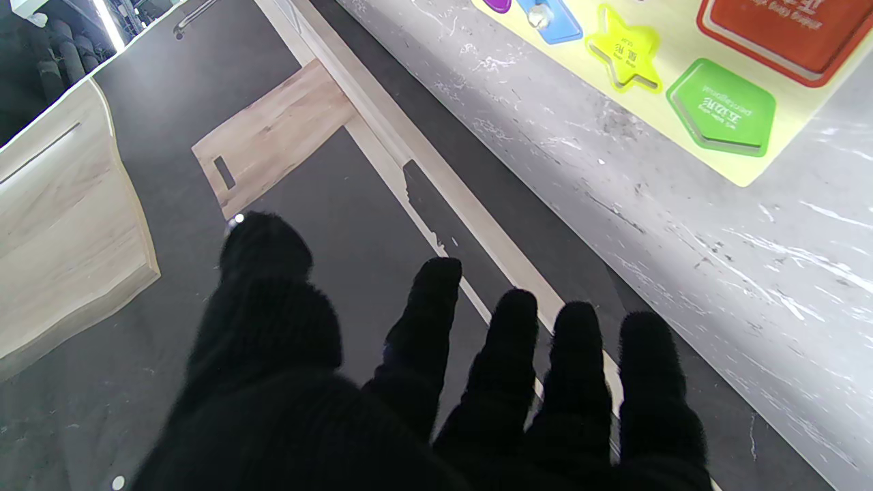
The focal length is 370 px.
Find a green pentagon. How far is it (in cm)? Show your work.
Location: (723, 112)
Edges: (672, 85), (769, 138)
Size in pixels = √((769 - 672)² + (138 - 85)²) = 111 px
Real size ≈ 4.6 cm
Depth = focal length × real size / size in pixels = 370 × 4.6 / 111 = 15.3 cm
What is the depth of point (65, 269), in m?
0.627
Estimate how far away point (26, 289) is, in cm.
63.7
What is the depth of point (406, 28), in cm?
48.8
